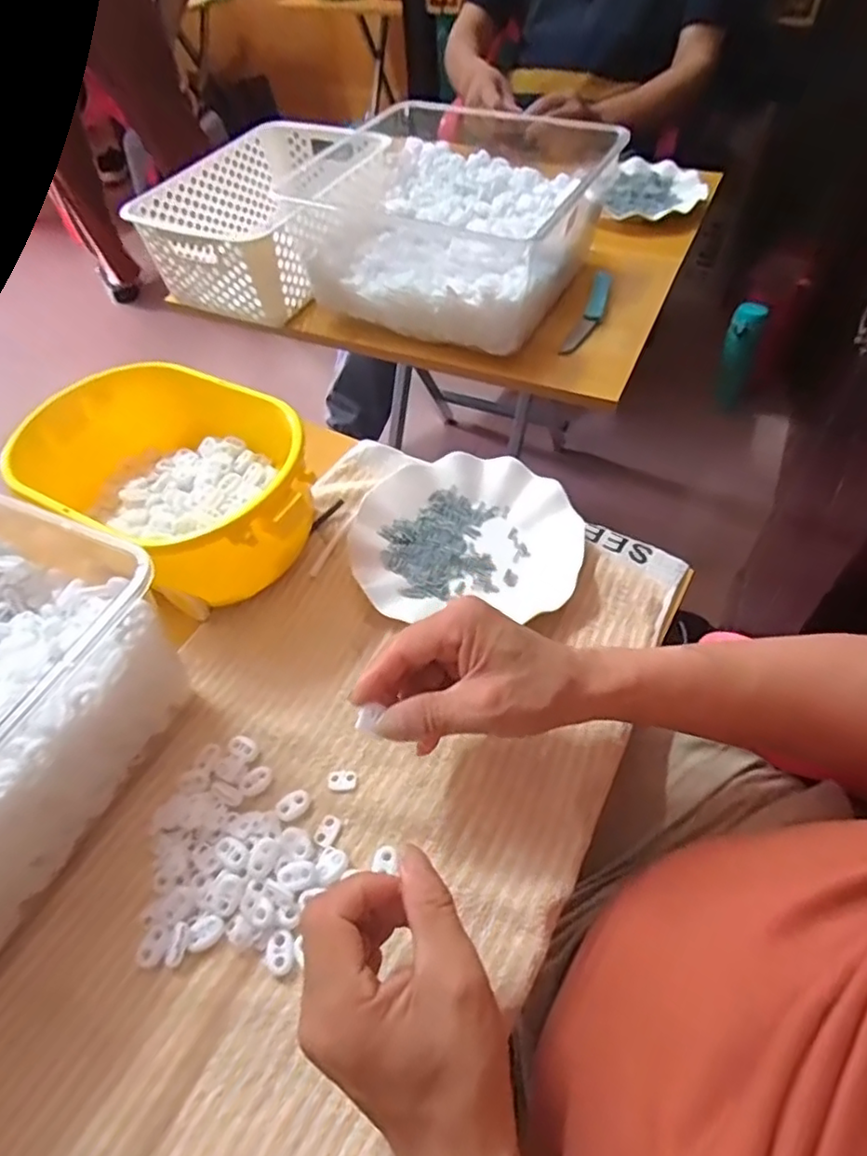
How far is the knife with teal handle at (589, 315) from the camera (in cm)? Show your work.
Edge pixels: (607, 271), (568, 355)
Physical span ~ 10.9 cm
Span in pixels = sqrt((607 - 568)**2 + (355 - 271)**2) = 93 px
Focal length ~ 620 px
Depth = focal length * physical span / span in pixels = 620 * 10.9 / 93 = 72.7 cm
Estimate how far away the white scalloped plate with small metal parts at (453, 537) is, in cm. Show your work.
Edge pixels: (348, 537), (585, 537)
Physical span ~ 19.6 cm
Span in pixels = 585 - 348 = 237 px
Depth = focal length * physical span / span in pixels = 620 * 19.6 / 237 = 51.3 cm
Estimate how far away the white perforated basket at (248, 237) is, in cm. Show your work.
Edge pixels: (282, 121), (225, 318)
Physical span ~ 26.8 cm
Span in pixels = sqrt((282 - 225)**2 + (318 - 121)**2) = 205 px
Depth = focal length * physical span / span in pixels = 620 * 26.8 / 205 = 81.1 cm
